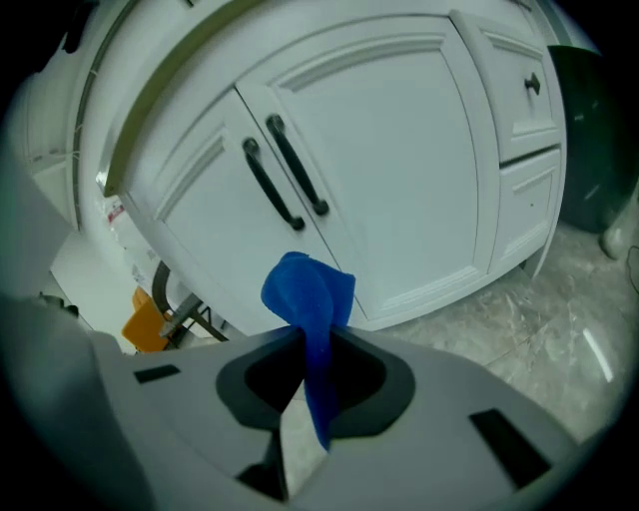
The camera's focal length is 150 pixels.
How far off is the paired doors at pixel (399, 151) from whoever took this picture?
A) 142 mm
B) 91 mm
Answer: A
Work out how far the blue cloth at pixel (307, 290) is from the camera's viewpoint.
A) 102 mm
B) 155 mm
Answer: A
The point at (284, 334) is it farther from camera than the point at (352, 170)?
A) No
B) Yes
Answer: A
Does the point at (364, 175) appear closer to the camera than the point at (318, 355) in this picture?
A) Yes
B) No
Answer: B
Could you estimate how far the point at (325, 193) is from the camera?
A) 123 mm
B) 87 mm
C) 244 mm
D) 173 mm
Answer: D
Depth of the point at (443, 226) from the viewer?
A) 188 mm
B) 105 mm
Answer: A
